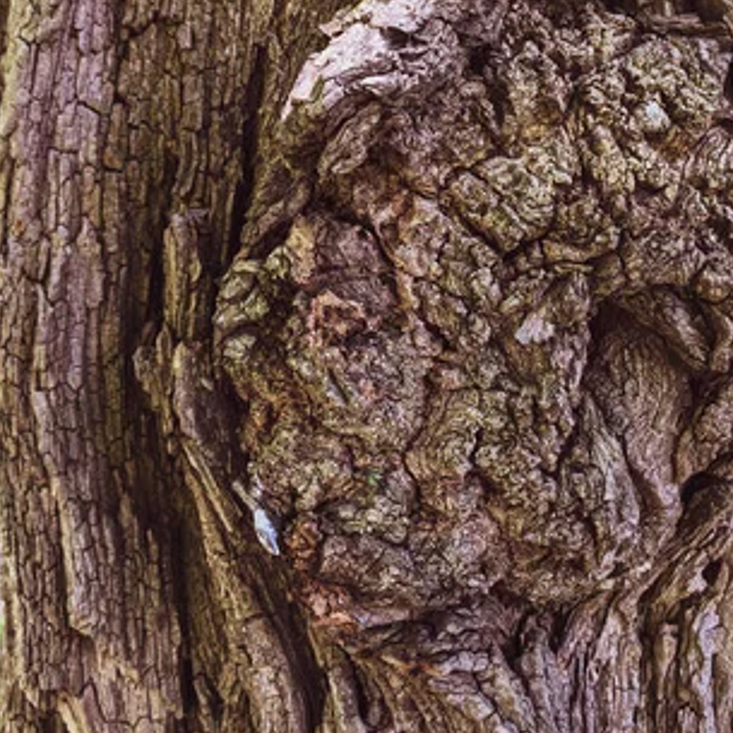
Q1. Give the depth of the spot at (428, 335) relative to the camera. (Unit: centimeters)
A1. It's 63.8 cm away.

Q2. Tell me the distance from the viewpoint to the knot on tree trunk. (Unit: centimeters)
A2. It's roughly 64.3 cm from the lens.

Q3. Straight-line distance, the knot on tree trunk at (505, 320) to the spot at (515, 614) (centimeters)?
A3. I'd say 13.2 cm.

Q4. At what distance from the camera does the spot at (332, 726) appear (centimeters)?
A4. Roughly 66.9 cm.

Q5. I need to know: is the spot at (515, 614) over 120 cm from the camera?
A5. no

